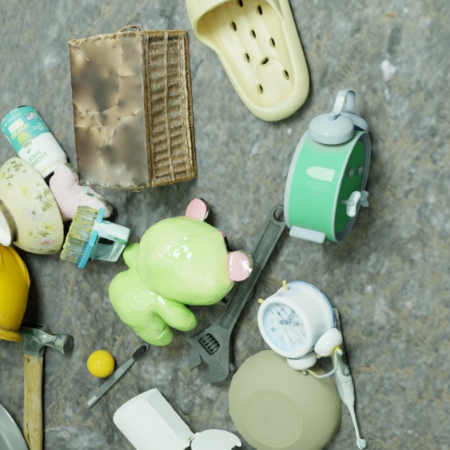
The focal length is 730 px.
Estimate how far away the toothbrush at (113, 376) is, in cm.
108.9
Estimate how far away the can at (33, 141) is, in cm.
101.5
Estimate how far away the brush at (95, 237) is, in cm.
99.5
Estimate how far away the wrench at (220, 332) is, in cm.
94.0
